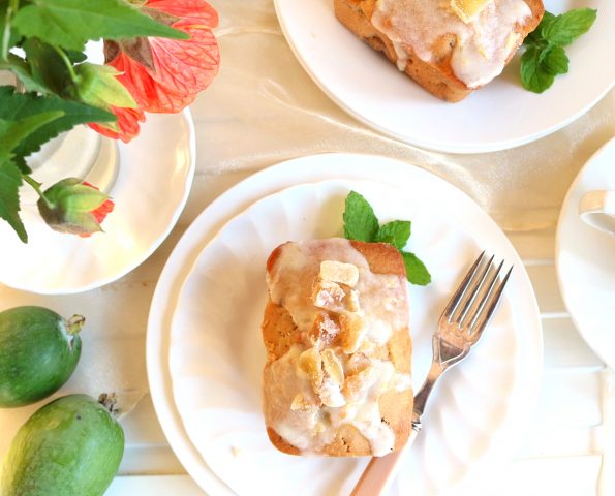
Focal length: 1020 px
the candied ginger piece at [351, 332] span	18 millimeters
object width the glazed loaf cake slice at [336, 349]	67 millimeters
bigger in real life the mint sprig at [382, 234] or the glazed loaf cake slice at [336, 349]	The glazed loaf cake slice
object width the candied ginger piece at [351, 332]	12 millimeters
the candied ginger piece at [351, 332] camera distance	462 millimeters
